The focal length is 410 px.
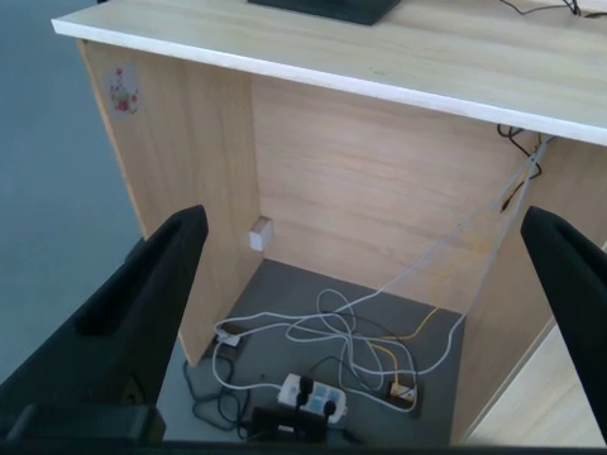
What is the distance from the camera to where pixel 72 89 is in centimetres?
229.6

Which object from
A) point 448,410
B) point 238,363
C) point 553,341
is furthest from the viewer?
point 238,363

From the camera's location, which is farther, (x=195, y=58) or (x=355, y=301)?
(x=355, y=301)

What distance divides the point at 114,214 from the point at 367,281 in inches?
41.37

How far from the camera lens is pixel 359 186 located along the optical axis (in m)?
1.129

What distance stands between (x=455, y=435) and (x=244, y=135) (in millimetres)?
922

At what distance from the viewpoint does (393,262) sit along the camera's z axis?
1.271 meters

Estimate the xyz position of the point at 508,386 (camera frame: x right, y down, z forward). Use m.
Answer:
(0.383, 0.295, 0.740)

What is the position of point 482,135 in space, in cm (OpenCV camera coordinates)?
(40.7, -20.8, 91.6)

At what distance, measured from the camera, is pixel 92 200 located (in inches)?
70.20

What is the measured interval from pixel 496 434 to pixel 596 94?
0.728 metres

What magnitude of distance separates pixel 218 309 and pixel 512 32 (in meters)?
1.014

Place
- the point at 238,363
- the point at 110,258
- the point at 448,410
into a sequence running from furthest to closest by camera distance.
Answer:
the point at 110,258 > the point at 238,363 > the point at 448,410

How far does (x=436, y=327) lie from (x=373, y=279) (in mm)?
248

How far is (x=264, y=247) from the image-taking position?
52.69 inches

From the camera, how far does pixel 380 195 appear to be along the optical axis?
1.125 metres

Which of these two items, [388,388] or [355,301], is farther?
[355,301]

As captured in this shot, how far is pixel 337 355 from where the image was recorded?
1228mm

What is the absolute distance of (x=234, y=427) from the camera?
1.107 metres

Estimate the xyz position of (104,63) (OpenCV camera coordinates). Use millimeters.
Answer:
(-297, -246, 654)

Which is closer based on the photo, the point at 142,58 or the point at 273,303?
the point at 142,58

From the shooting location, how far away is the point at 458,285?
1235 mm

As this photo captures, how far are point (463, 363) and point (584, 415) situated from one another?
1.388 feet
